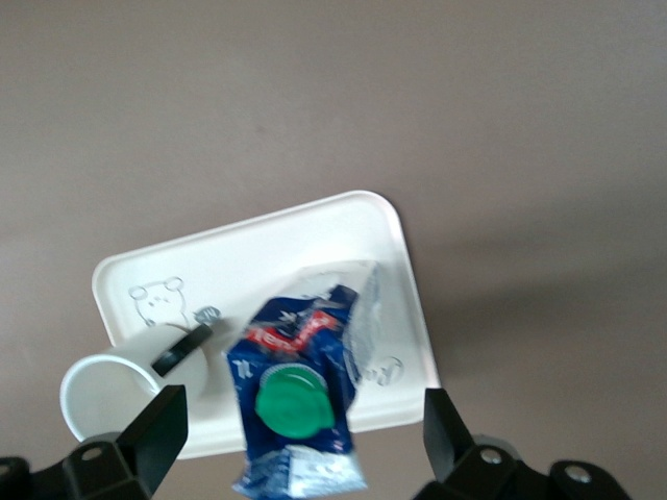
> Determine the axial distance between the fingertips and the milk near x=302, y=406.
1 cm
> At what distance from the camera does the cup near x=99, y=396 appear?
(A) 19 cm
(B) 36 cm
(B) 36 cm
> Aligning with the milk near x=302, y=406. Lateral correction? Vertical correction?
0 cm left, 1 cm down
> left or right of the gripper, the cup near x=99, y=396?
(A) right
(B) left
(B) left
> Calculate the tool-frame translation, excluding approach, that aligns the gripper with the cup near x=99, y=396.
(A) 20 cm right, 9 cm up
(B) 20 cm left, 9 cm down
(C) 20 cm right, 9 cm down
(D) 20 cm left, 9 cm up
(B) 20 cm left, 9 cm down
